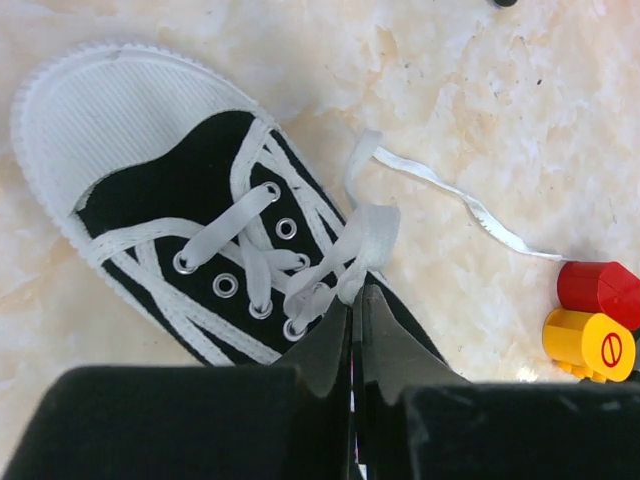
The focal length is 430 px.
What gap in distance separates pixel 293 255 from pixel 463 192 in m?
0.145

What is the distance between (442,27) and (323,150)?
0.120 metres

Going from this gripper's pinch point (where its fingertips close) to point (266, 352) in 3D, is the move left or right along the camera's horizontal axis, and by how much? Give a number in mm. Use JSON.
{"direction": "left", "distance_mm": 32}

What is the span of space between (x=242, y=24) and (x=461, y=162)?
0.493ft

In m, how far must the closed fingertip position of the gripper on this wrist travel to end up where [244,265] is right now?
0.044

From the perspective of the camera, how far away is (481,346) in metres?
0.273

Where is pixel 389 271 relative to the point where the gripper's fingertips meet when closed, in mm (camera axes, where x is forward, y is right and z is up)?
(96, 26, 1)

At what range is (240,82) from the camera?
0.215 m

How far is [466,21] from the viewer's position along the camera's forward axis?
27.4 centimetres

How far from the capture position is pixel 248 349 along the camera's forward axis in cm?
15.3

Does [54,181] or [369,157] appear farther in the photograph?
[369,157]

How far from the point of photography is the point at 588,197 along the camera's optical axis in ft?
1.051

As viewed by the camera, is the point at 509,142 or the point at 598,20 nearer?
the point at 509,142

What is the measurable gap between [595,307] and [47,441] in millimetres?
326

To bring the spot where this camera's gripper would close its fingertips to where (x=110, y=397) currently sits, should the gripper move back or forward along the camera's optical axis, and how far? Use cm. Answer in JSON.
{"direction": "back", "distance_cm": 11.5}

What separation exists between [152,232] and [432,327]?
0.172 meters

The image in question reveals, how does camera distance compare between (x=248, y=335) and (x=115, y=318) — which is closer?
(x=248, y=335)

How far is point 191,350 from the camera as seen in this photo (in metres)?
0.158

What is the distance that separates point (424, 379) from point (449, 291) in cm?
19.9

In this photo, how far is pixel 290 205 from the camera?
0.176 meters

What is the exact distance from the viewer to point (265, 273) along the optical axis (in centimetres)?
15.9

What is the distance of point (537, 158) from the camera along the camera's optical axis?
0.298 m

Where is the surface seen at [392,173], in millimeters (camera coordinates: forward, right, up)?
(248, 42, 39)

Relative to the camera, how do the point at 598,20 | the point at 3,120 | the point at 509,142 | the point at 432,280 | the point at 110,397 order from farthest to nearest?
the point at 598,20, the point at 509,142, the point at 432,280, the point at 3,120, the point at 110,397

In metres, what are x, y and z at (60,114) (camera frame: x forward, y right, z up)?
(0.150, -0.085, 0.041)

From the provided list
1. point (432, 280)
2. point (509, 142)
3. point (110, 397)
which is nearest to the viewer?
point (110, 397)

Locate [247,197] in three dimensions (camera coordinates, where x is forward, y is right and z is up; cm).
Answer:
(16.7, -2.7, 1.6)
